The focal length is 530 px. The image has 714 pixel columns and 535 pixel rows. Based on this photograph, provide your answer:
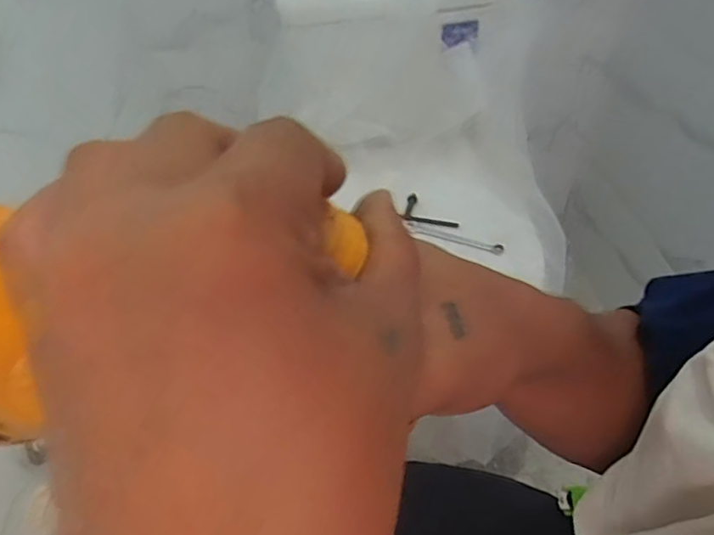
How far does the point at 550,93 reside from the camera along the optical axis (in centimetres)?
107.6

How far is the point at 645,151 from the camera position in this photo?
1207 millimetres

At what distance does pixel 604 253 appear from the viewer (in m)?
1.077

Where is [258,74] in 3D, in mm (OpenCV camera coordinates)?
(-182, -355, 985)

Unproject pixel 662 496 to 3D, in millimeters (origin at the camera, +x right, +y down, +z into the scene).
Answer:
(149, 112, 262)

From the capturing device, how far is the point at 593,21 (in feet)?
3.072

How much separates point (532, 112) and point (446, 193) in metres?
0.456

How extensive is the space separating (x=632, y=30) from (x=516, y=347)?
99.1 cm

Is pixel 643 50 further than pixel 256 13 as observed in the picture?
Yes

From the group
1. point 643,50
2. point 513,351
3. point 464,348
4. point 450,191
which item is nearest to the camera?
point 464,348

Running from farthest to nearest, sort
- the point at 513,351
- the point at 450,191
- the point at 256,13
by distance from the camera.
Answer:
the point at 256,13, the point at 450,191, the point at 513,351

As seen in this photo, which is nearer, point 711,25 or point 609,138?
point 711,25

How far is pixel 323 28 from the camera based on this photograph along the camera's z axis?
2.686 feet

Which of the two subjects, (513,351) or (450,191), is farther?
(450,191)

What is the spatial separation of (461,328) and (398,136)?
67.1cm

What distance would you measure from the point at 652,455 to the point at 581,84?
3.269ft

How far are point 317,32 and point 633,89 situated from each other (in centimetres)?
68.3

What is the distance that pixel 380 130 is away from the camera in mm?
804

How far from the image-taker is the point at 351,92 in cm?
96.4

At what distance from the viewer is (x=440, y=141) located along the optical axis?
799 millimetres

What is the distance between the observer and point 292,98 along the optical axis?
1.022 meters

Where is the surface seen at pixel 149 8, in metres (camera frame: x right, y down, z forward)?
(-0.356, -0.443, 0.916)

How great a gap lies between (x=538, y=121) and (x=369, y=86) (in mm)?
433
